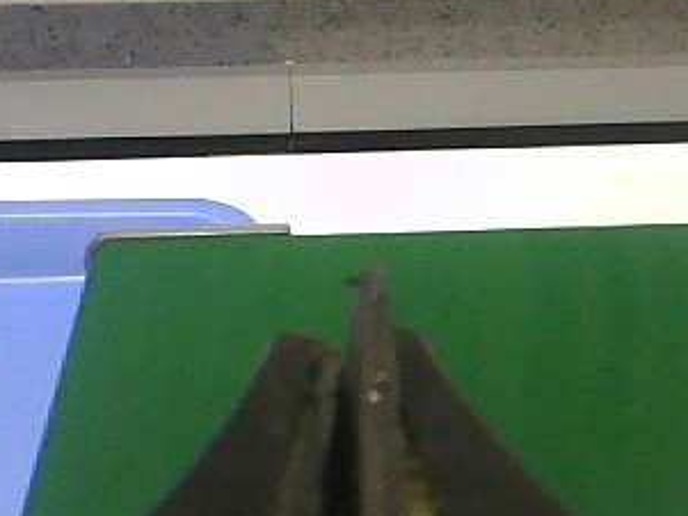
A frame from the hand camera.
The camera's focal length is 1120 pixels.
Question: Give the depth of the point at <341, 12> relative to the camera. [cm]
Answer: 56.9 cm

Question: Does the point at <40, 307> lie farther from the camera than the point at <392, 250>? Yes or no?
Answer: yes

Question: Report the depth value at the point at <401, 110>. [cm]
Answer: 60.9 cm

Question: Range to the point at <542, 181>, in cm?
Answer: 59.2 cm

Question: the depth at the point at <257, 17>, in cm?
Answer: 56.9 cm

